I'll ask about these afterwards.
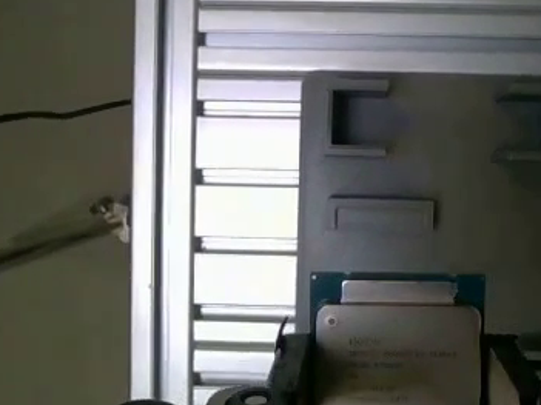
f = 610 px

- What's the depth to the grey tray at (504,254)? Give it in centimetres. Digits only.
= 33.3
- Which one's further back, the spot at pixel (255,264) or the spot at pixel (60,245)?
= spot at pixel (60,245)
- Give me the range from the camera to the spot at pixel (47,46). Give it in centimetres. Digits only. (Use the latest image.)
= 122.5
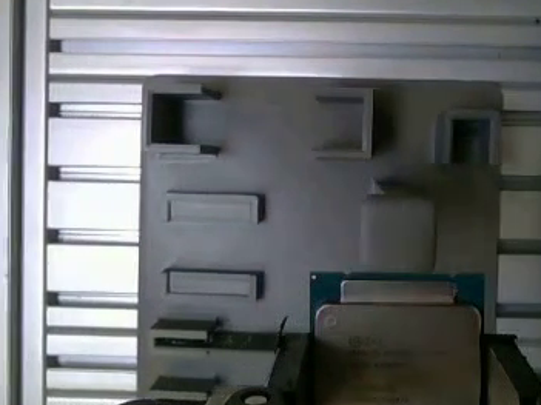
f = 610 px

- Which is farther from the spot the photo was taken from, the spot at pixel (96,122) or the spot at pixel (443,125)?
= spot at pixel (96,122)
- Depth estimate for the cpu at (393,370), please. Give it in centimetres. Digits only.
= 15.6
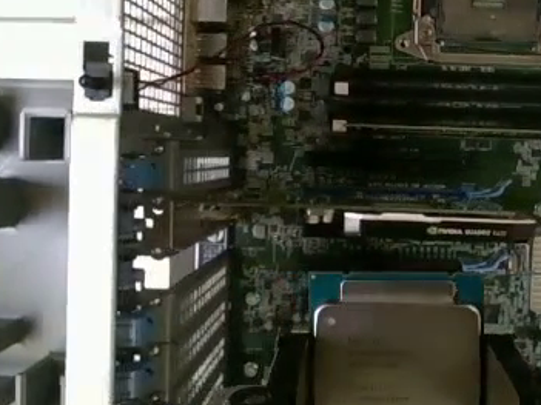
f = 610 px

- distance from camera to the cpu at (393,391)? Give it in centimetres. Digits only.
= 15.6
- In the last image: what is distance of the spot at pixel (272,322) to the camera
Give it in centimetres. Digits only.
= 36.3
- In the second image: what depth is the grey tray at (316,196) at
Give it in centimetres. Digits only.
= 36.9
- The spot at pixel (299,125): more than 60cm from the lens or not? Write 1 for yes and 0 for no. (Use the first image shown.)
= 0
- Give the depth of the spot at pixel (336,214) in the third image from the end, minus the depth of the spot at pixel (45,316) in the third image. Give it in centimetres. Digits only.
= -6.9
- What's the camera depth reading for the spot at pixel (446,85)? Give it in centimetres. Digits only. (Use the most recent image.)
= 33.5
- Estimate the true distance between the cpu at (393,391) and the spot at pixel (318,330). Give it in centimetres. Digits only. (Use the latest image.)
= 2.5
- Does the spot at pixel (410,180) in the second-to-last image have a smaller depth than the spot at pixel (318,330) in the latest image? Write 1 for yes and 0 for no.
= 0
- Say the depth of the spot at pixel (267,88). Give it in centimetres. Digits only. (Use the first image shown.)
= 35.2
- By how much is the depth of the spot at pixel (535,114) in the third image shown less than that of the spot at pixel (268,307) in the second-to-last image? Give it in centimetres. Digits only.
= 5.0
